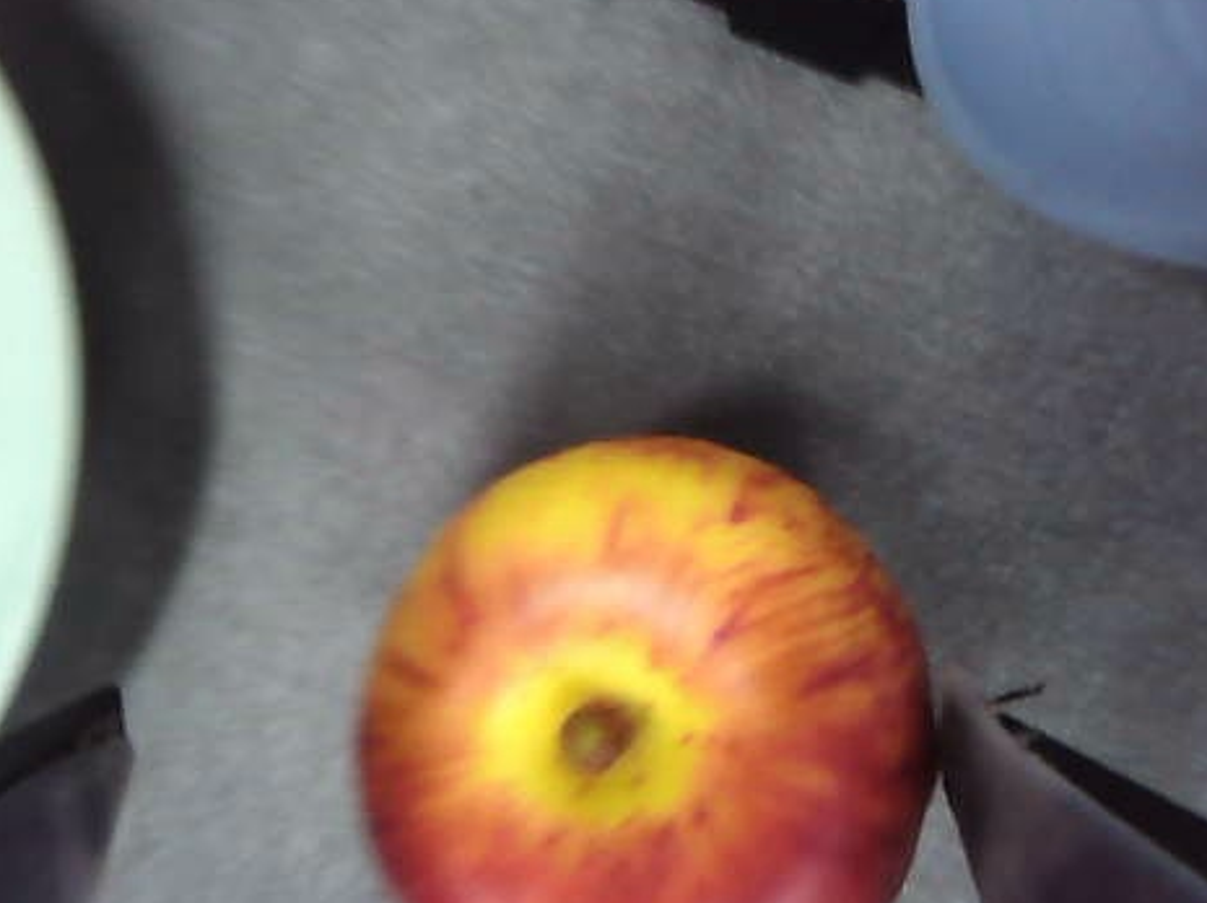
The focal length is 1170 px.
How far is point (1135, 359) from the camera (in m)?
0.183
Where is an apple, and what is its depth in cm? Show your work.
Position in the image: (645, 733)
Edges: (374, 658), (921, 810)
Size in the image = √((921 - 374)² + (810 - 658)²) = 568 px
Actual size ≈ 6.5 cm
Depth = focal length × actual size / size in the image = 1170 × 6.5 / 568 = 13.4 cm
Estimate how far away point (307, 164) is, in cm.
19.8
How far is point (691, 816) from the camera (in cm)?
12.2
